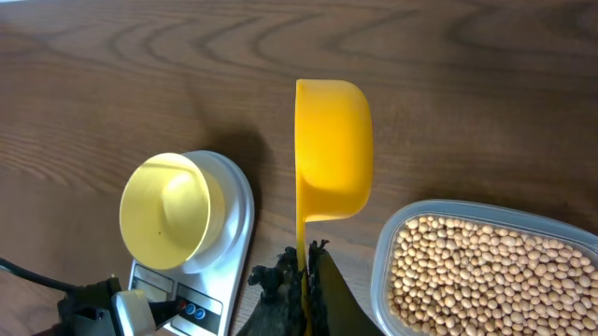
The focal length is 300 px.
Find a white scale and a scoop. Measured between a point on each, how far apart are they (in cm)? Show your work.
White scale: pixel (202, 283), depth ≈ 34.9 cm
Scoop: pixel (333, 120), depth ≈ 10.0 cm
Gap across the image ≈ 19.3 cm
Depth gap = 34.9 - 10.0 = 24.9 cm
Distance = sqrt(gap across the image^2 + depth gap^2) = sqrt(19.3^2 + 24.9^2) = 31.5 cm
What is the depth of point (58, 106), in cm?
53.7
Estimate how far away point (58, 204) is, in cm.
49.3
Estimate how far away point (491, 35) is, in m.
0.305
